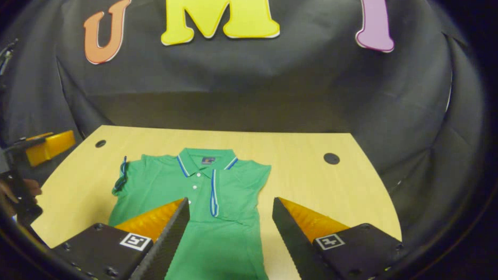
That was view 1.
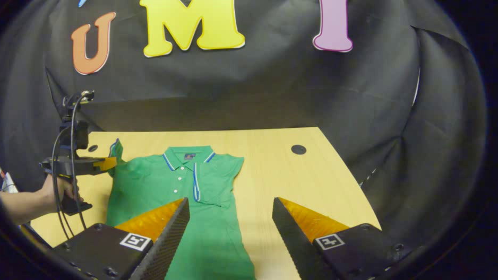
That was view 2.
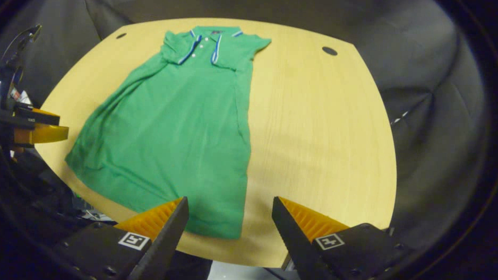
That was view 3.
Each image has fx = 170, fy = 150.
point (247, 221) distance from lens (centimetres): 21.4
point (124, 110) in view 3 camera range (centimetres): 26.6
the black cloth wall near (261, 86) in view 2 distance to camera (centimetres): 54.2
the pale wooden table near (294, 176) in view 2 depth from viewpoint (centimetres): 47.5
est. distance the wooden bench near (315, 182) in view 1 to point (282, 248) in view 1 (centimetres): 21.3
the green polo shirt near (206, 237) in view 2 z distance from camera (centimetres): 29.9
